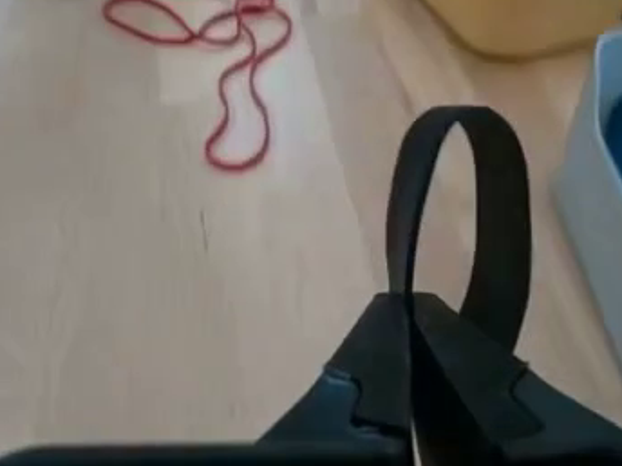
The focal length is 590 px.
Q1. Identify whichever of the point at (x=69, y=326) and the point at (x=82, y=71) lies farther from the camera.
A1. point at (x=82, y=71)

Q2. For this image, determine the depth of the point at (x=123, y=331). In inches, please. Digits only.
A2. 9.8

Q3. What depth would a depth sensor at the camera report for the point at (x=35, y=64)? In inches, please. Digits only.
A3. 14.1

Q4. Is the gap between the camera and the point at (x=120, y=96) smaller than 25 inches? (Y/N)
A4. Y

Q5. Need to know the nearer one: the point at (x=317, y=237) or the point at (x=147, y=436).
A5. point at (x=147, y=436)

